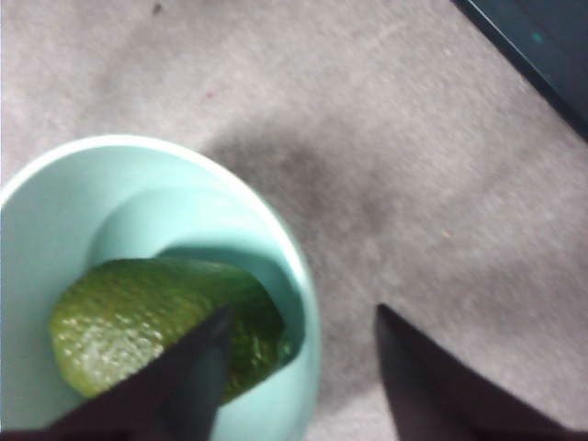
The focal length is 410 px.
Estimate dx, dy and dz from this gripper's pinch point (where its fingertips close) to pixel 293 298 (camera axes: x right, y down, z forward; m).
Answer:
(-0.004, 0.000, 0.033)

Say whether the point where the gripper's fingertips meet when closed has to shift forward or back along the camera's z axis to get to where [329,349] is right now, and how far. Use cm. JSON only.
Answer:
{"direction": "forward", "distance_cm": 4.4}

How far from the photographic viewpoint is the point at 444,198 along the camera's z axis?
15.4cm

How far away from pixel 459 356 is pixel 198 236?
0.362ft

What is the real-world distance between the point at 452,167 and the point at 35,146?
0.185 metres

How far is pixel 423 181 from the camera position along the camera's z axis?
0.509ft

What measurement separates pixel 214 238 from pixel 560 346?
5.26 inches

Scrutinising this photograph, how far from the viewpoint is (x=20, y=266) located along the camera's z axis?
14.2 centimetres

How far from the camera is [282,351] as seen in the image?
0.471 feet

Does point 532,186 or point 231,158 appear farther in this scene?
point 231,158

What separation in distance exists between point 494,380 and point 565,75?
110mm

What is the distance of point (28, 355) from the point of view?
14.6 centimetres

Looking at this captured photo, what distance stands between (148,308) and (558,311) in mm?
139

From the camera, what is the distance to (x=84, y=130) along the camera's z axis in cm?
18.8

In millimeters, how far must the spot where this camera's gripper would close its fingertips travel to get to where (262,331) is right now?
21

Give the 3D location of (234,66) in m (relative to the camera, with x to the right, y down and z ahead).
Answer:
(-0.027, -0.062, 0.170)

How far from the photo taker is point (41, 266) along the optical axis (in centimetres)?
14.7

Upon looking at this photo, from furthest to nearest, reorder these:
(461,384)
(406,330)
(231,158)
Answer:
(231,158) > (406,330) > (461,384)

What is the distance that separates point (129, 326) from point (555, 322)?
143mm

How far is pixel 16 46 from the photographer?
194 millimetres

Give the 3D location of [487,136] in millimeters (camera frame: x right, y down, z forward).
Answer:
(67, -30, 149)

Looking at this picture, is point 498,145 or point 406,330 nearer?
point 406,330

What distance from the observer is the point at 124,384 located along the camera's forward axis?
3.15 inches

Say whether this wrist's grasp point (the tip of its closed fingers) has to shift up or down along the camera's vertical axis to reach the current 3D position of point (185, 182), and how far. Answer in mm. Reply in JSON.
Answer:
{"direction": "up", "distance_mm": 43}

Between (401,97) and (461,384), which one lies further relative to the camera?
(401,97)

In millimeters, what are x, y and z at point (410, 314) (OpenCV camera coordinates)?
(42, 37, 159)

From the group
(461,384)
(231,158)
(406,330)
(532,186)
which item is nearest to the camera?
(461,384)
